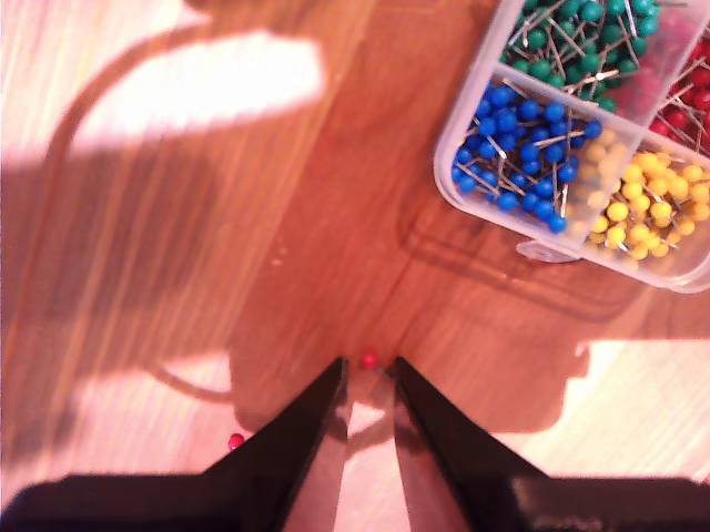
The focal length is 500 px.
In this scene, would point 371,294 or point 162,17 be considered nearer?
point 162,17

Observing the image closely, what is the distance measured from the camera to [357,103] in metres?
0.109

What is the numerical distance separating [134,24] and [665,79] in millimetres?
105

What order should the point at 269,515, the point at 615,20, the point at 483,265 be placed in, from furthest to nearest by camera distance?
1. the point at 483,265
2. the point at 615,20
3. the point at 269,515

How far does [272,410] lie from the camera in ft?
0.444

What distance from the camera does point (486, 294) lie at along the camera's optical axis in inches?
4.89

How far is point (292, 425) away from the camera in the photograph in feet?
0.308

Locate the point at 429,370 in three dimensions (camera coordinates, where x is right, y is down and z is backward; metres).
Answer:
(0.018, 0.027, -0.131)

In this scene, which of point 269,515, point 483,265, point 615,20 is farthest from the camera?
point 483,265

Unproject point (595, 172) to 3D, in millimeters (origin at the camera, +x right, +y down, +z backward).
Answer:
(47, -20, -102)

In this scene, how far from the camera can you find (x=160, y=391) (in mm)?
133

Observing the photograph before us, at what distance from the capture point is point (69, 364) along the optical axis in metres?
0.130

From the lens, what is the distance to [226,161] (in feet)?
0.371

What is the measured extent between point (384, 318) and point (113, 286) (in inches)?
2.63

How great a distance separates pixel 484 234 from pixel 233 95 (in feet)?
0.212

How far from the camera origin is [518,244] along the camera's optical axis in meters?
0.117

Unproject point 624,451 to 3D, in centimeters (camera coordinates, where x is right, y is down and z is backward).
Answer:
(7.3, 5.1, -14.0)

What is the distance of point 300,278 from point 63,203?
2.23 inches

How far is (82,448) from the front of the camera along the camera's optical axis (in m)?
0.139

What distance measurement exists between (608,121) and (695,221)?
0.036 metres

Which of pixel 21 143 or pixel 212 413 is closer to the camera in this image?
pixel 21 143

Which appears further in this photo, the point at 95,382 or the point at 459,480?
the point at 95,382

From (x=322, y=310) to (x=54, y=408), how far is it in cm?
7.7
